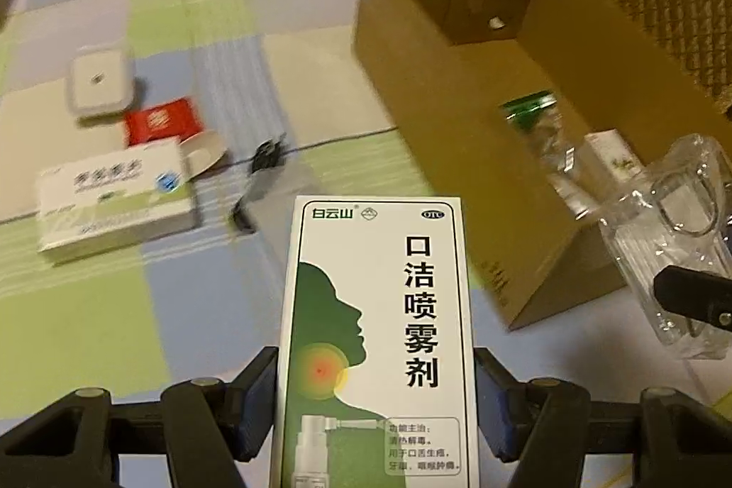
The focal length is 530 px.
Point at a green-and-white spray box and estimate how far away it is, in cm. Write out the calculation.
Position in the image: (377, 340)
Edge pixels: (279, 350), (472, 350)
Size in pixels = 472 - 279 = 193 px
Real size ≈ 5.3 cm
Distance = focal length · real size / size in pixels = 530 · 5.3 / 193 = 14.6 cm
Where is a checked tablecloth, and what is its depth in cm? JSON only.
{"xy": [33, 333], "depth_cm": 31.1}
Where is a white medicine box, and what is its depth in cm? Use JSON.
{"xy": [118, 205], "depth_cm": 35.4}
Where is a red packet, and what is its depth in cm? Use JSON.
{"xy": [164, 121], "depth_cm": 41.8}
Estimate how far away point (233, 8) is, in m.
0.560
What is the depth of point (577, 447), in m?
0.076
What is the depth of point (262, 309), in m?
0.354
